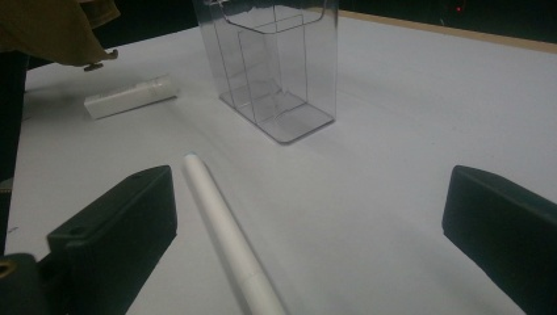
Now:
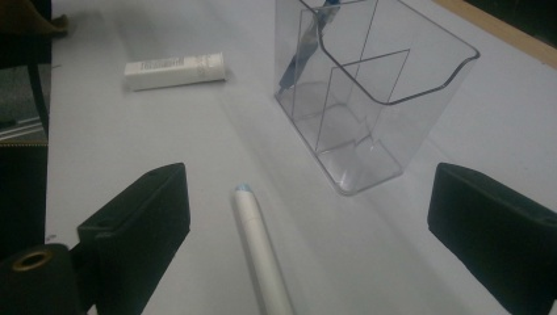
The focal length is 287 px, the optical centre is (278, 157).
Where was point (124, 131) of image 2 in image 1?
[86, 146]
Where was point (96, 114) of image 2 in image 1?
[61, 141]
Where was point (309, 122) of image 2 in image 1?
[242, 96]
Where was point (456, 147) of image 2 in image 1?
[379, 96]
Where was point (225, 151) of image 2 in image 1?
[177, 140]
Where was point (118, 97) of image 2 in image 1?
[82, 126]
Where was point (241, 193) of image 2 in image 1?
[187, 157]
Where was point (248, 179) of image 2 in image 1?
[198, 153]
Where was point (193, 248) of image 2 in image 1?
hidden
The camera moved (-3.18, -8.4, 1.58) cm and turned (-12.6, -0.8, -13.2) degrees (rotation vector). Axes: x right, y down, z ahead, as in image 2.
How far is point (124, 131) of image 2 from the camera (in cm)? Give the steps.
Same point in image 1: (86, 146)
Lens distortion: small
Corrected for the turn = (86, 146) rotated by (12.6, 0.8, 13.2) degrees = (97, 36)
Shift in y = 36 - 131 = -95 px
Pixels from centre = 36 - 157 = -121 px
Depth = (focal length × move down - pixels from centre × move ahead) / shift = (287 × (-8.4) - (-121) × 1.58) / (-95) = (-2410.8 - (-191.18)) / (-95) = -2219.62 / (-95) = 23.4 cm
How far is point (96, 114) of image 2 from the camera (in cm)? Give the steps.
Same point in image 1: (61, 141)
Lens distortion: small
Corrected for the turn = (61, 141) rotated by (12.6, 0.8, 13.2) degrees = (72, 25)
Shift in y = 25 - 114 = -89 px
Pixels from centre = 25 - 157 = -132 px
Depth = (focal length × move down - pixels from centre × move ahead) / shift = (287 × (-8.4) - (-132) × 1.58) / (-89) = (-2410.8 - (-208.56)) / (-89) = -2202.24 / (-89) = 24.7 cm
